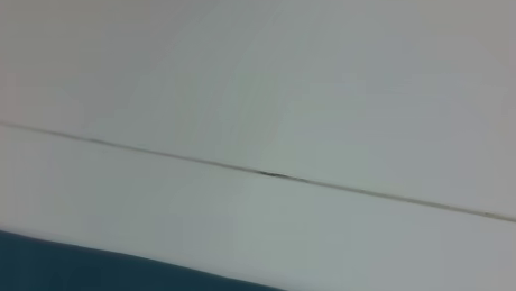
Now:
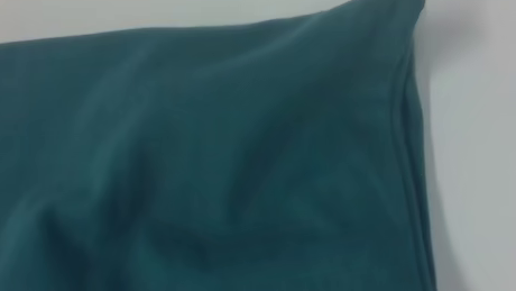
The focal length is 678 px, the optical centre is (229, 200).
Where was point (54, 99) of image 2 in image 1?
out of view
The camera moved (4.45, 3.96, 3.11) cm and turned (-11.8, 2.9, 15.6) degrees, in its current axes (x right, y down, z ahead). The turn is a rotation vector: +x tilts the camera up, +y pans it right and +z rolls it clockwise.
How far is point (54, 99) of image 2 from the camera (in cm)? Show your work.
In image 1: out of view, so can't triangulate
Depth: about 30.1 cm
